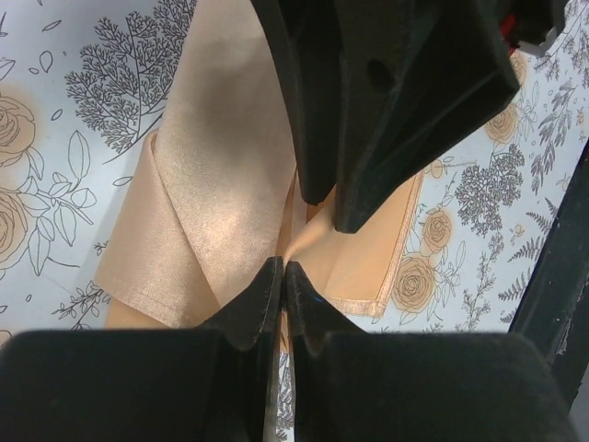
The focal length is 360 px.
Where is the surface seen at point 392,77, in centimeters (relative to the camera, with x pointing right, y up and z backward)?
(2.4, 3.4, -8.2)

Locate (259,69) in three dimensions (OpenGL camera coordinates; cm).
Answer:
(-1.5, 8.1, -18.7)

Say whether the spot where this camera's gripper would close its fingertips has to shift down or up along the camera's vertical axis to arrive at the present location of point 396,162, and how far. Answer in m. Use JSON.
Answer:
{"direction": "up", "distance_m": 0.040}

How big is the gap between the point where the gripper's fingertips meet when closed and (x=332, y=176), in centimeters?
4.7

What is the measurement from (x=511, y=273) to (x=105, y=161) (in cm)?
29.9

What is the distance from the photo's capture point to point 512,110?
27.8 cm

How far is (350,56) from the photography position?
0.088m

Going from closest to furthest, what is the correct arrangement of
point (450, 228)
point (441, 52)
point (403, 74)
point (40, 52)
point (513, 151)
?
point (403, 74), point (441, 52), point (40, 52), point (450, 228), point (513, 151)

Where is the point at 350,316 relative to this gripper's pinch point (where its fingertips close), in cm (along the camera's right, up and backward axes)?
(4.0, -3.8, -7.1)

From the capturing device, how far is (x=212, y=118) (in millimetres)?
179

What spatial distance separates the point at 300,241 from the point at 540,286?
0.263m

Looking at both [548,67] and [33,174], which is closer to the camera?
[33,174]

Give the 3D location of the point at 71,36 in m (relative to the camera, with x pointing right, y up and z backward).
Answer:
(-0.093, 0.081, -0.153)

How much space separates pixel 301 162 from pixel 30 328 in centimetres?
13.4

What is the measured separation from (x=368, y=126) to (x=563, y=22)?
0.222 ft

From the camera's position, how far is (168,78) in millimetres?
171

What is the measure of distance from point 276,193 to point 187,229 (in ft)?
0.164

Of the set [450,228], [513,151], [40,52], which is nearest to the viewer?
[40,52]

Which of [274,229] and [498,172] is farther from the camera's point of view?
[498,172]

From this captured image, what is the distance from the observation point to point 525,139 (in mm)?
288

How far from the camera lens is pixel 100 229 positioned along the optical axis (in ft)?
0.530

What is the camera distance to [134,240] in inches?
6.48

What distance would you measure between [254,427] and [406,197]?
185 mm

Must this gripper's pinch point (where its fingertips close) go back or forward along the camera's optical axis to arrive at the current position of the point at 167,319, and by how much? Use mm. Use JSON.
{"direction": "forward", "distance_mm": 20}

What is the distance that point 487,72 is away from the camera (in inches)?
4.07

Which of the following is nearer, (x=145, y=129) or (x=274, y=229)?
(x=145, y=129)

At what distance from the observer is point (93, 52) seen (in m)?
0.157
